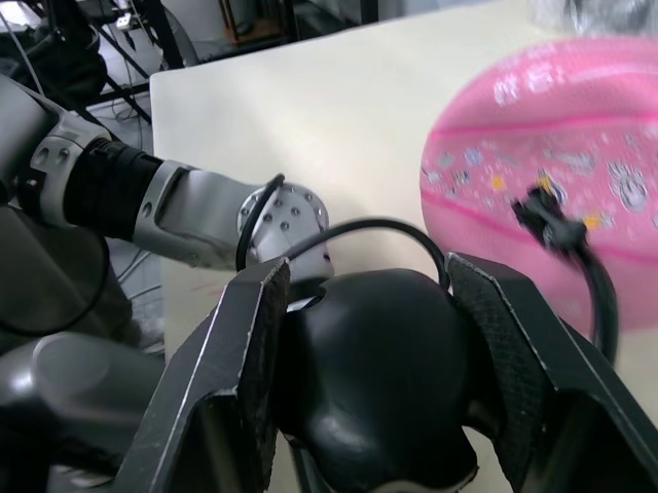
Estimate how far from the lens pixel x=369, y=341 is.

72 mm

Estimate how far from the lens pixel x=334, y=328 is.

76 mm

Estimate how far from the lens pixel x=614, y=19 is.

549 mm

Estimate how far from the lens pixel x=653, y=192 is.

167 mm

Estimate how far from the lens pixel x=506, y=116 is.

211 mm

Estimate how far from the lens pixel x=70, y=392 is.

353 mm

